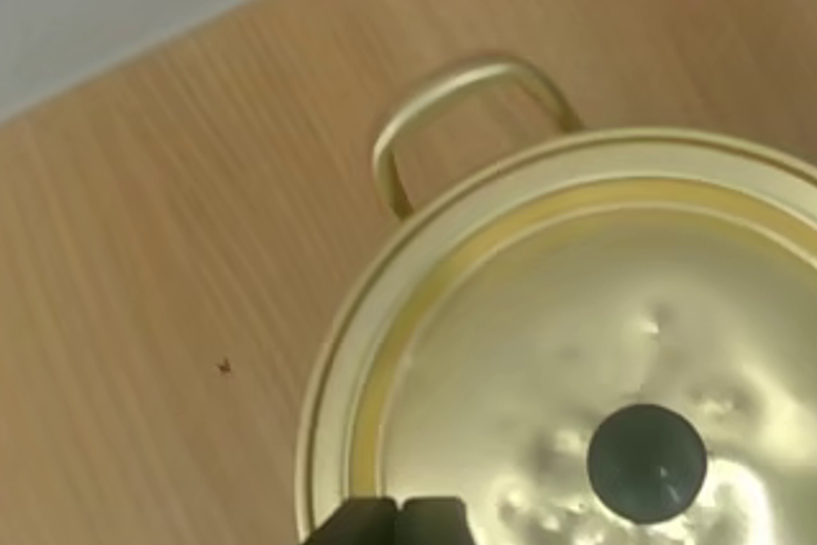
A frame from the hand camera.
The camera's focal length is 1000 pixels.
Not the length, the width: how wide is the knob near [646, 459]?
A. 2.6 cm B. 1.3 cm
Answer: A
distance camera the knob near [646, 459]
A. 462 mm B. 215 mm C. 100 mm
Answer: B
